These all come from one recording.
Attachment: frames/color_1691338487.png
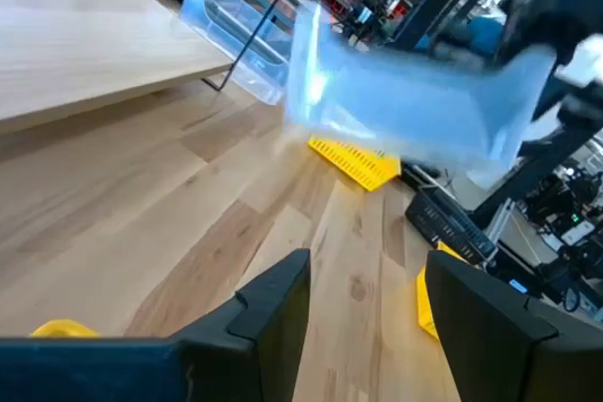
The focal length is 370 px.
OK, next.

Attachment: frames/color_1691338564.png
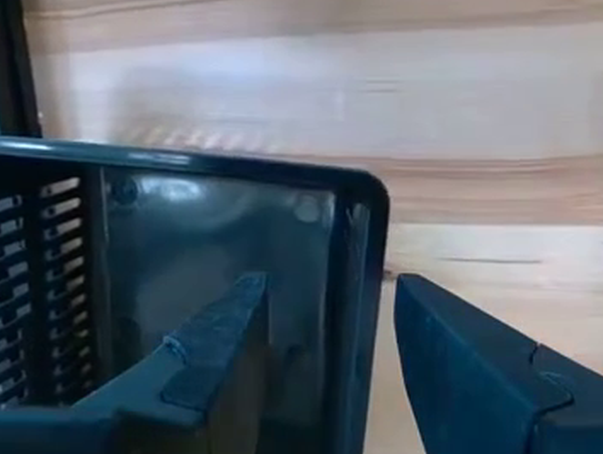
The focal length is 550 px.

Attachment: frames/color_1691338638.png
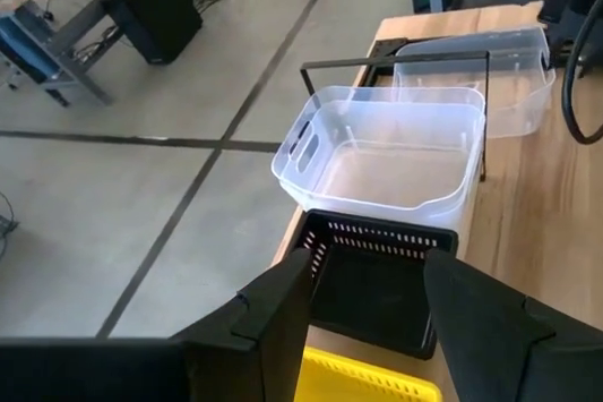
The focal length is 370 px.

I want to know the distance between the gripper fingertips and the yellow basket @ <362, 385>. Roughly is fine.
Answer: approximately 274 millimetres
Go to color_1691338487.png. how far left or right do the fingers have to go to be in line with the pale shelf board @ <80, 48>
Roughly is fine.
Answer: 220 millimetres left
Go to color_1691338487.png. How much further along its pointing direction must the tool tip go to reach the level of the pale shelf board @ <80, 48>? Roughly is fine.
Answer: approximately 218 millimetres
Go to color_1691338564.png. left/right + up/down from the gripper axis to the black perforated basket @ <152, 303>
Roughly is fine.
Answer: 58 millimetres left and 41 millimetres down
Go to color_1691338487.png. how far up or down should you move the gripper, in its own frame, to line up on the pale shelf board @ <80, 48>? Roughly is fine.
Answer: 74 millimetres up
